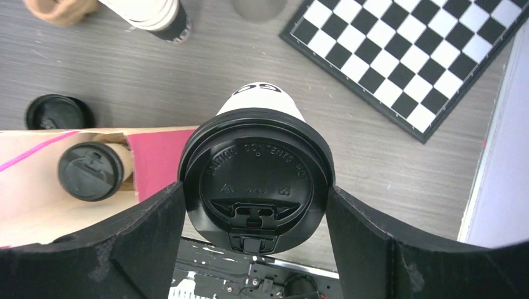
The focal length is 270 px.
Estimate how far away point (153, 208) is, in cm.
9.8
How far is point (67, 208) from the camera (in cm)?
39.2
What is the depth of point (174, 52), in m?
0.504
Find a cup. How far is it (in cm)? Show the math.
Pixel: (256, 172)
Opposite edges: (201, 234), (310, 126)
Size in the image = √((310 − 201)² + (234 − 126)²) = 153 px
Physical size ≈ 7.9 cm
Depth = focal length × physical size / size in the image = 270 × 7.9 / 153 = 13.9 cm
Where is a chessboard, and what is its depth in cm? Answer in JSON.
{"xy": [408, 50], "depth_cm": 45.4}
